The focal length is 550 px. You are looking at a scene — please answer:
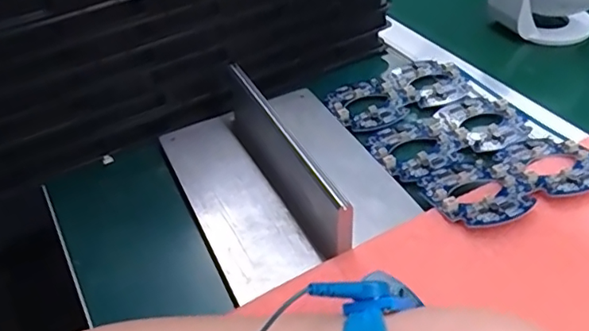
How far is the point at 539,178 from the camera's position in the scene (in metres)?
0.378

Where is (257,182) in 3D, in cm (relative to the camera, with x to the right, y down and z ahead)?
(-2.9, 1.3, 41.7)

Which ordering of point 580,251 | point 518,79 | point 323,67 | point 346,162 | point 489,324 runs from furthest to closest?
point 518,79 → point 323,67 → point 346,162 → point 580,251 → point 489,324

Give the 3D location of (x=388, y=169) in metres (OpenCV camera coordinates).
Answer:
(0.069, 0.003, 0.410)

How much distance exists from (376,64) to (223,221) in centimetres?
26.0

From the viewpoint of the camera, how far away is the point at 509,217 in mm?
352

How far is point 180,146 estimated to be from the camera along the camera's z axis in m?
0.439

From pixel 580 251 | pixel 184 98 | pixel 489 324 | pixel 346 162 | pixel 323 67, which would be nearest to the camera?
pixel 489 324

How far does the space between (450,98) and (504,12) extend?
0.136m

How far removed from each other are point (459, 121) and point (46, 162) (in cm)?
33.3

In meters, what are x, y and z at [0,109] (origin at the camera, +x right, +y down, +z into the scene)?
(-0.208, -0.040, 0.377)

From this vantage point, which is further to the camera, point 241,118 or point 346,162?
point 241,118

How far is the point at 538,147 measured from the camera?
1.347 feet

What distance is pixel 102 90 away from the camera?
413mm

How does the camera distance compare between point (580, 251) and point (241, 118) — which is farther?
point (241, 118)

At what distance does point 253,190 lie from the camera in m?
0.406

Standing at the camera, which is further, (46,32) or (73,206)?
(73,206)

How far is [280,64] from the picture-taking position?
19.52 inches

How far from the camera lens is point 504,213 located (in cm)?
35.4

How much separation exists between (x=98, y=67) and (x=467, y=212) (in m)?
0.279

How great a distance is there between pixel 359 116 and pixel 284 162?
98 mm

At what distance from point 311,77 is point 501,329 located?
0.352 metres

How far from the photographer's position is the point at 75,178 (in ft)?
1.430
